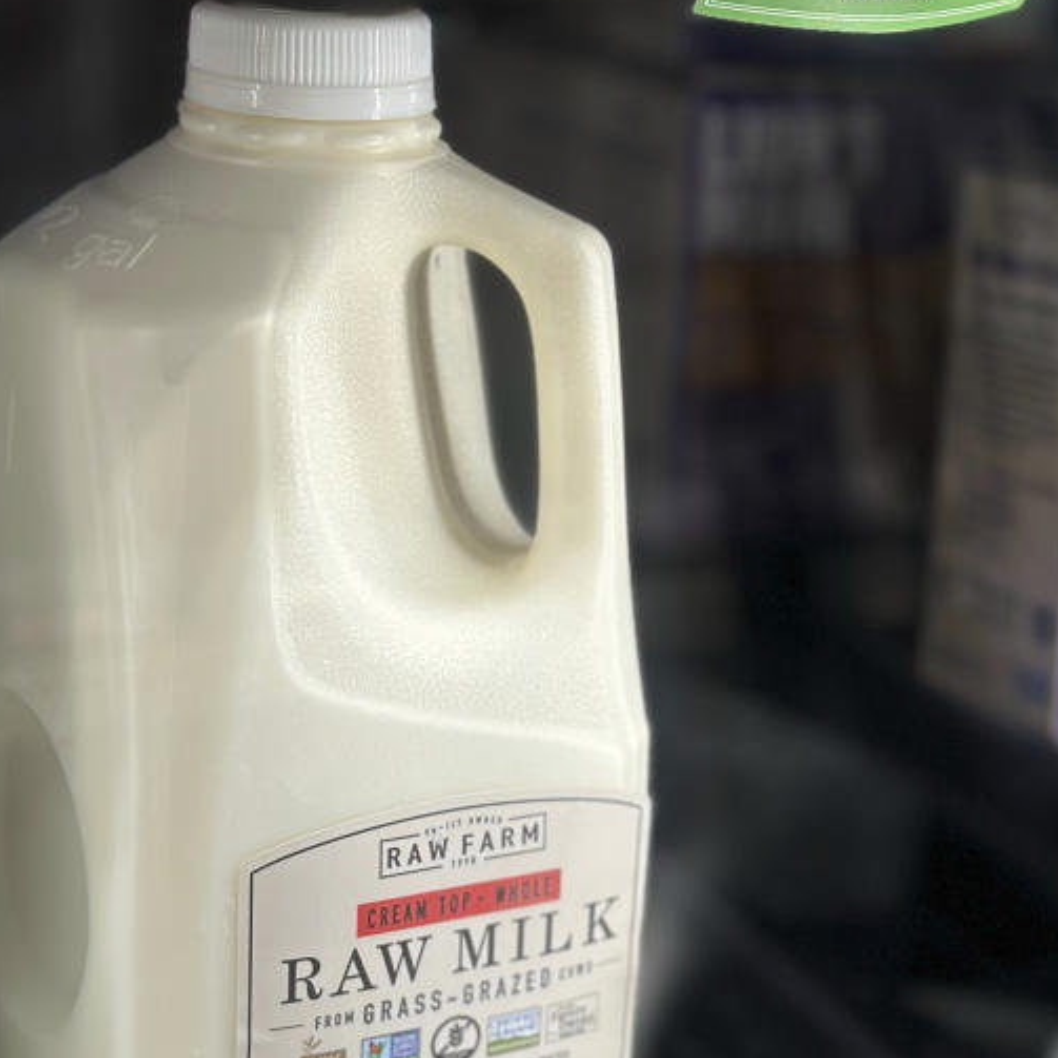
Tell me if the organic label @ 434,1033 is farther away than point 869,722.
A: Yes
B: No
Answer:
B
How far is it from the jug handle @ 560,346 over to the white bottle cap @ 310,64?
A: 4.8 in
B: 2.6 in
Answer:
B
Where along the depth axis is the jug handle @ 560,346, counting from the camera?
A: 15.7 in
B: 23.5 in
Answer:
B
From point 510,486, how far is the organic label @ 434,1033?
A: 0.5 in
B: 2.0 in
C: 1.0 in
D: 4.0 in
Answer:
D
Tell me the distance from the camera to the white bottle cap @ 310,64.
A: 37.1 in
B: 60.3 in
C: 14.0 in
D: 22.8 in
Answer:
D
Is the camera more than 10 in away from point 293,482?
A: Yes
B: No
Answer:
A
